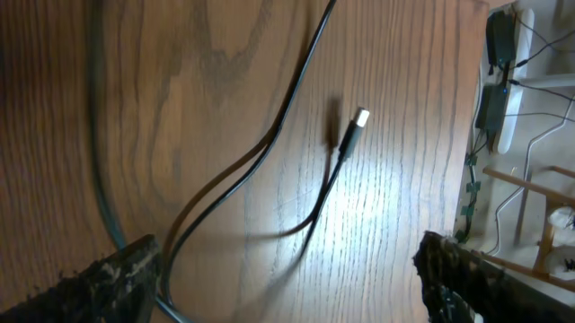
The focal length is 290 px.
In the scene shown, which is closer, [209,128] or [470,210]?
[209,128]

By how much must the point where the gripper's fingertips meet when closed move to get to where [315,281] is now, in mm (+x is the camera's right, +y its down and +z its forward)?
(28, 75, 168)

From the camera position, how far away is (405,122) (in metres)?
0.262

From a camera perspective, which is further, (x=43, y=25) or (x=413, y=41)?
(x=413, y=41)

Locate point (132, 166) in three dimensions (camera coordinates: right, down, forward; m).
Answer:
(-0.107, 0.004, 0.205)

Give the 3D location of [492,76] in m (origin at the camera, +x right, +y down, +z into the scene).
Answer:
(0.952, -0.382, 1.321)

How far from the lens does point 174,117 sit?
0.680 ft

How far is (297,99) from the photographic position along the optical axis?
23.1 centimetres

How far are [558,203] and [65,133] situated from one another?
1.658m

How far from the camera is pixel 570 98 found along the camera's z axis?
1.467 meters

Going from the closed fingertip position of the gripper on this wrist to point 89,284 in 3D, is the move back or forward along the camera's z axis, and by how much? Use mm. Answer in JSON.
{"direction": "back", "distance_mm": 27}

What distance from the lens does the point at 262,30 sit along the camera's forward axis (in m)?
0.214

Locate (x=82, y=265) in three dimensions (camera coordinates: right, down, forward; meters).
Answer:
(-0.144, 0.075, 0.205)

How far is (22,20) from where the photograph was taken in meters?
0.174

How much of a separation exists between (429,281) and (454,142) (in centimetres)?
22.7

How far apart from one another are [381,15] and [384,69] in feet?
0.141

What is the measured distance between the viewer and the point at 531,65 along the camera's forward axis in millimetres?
1332

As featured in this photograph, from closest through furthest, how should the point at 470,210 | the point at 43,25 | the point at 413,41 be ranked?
the point at 43,25, the point at 413,41, the point at 470,210

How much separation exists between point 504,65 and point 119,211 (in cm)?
161.9

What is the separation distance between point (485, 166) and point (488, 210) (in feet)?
0.838

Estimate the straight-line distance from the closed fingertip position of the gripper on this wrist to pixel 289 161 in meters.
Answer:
0.146

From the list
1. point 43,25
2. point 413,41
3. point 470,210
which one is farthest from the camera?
point 470,210

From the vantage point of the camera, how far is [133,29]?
19.1cm

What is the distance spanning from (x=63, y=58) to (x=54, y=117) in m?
0.038

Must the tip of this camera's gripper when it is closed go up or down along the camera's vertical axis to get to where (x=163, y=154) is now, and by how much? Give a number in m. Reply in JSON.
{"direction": "up", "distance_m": 0.039}

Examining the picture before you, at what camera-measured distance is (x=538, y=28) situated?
131.0cm
